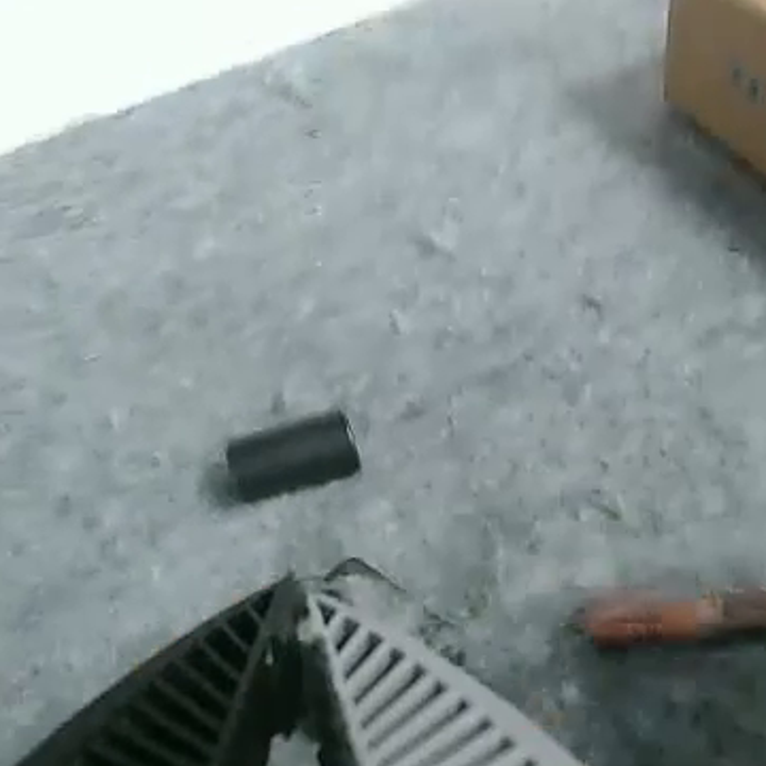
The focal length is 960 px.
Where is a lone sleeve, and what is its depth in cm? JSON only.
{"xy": [292, 454], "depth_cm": 25.5}
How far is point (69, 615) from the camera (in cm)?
25.2
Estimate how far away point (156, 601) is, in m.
0.249
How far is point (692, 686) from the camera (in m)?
0.208
